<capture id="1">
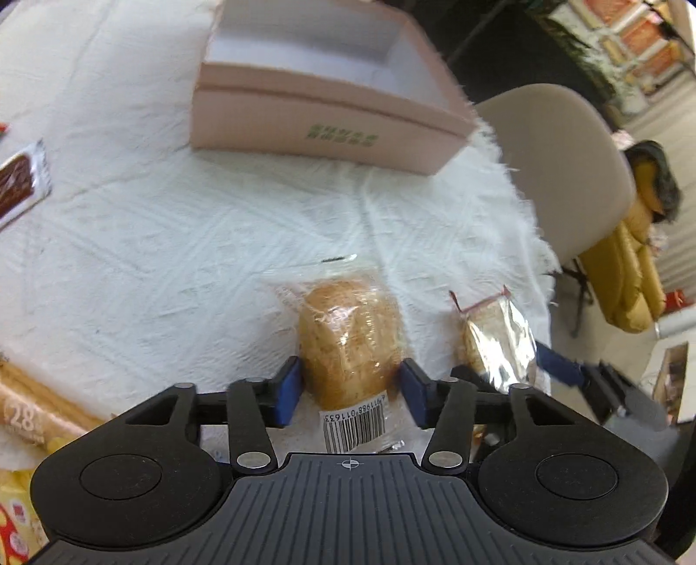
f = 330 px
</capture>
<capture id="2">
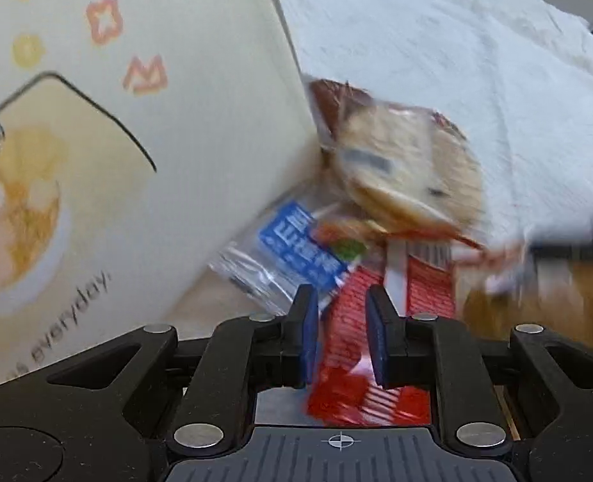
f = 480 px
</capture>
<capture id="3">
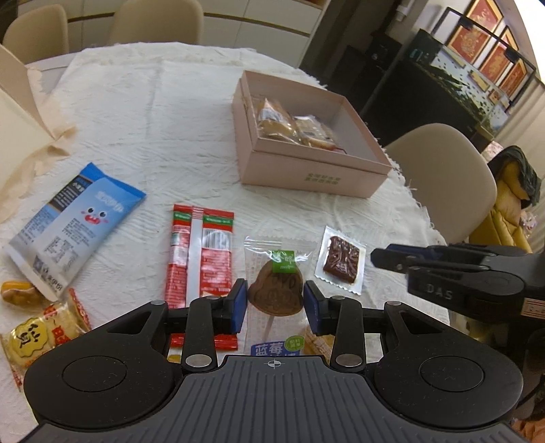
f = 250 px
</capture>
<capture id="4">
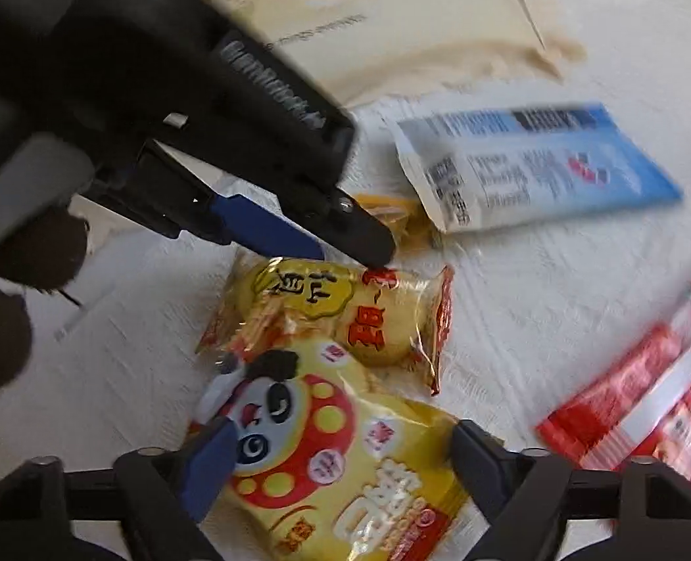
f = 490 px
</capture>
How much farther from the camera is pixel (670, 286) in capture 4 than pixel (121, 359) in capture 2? 0.111m
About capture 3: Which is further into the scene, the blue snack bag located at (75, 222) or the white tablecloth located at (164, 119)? The white tablecloth
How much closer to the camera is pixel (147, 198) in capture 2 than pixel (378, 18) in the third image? 2.058m
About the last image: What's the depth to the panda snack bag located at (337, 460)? Roughly 0.126m
